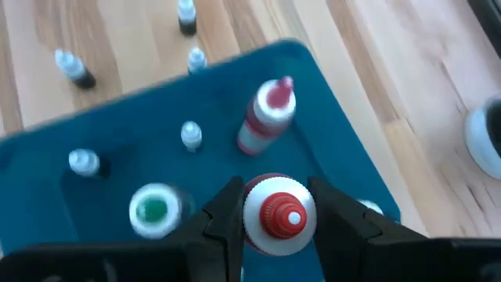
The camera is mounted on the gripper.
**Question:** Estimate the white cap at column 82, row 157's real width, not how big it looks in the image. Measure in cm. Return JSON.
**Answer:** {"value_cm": 2.2}

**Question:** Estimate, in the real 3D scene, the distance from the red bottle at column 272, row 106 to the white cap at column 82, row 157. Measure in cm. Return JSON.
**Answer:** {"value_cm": 14.8}

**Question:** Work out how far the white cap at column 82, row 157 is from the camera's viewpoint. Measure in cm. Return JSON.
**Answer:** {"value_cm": 19.2}

